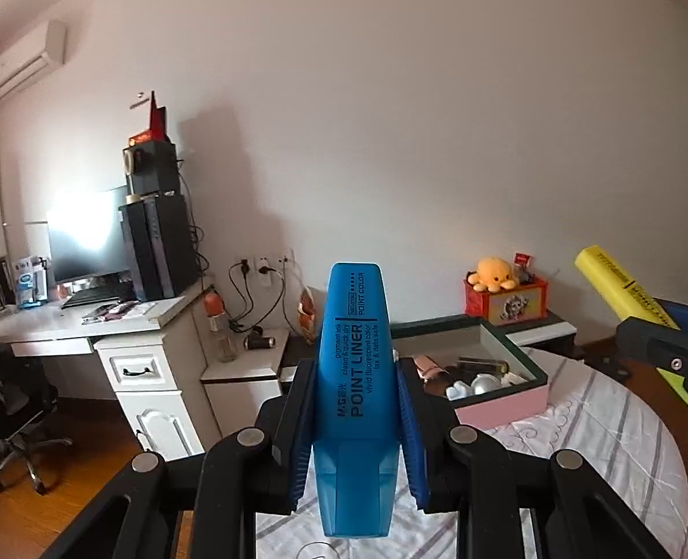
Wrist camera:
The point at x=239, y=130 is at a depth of 1.3 m.
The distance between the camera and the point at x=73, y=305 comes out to 1.3 m.
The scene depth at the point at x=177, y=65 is 1.3 m.
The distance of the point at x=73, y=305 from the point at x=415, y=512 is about 1.6 m.
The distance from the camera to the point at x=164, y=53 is 1.2 m.
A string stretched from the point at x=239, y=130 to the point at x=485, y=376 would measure 1.3 m.
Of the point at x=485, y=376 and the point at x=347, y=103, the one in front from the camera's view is the point at x=485, y=376.
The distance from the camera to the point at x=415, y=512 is 0.3 m.
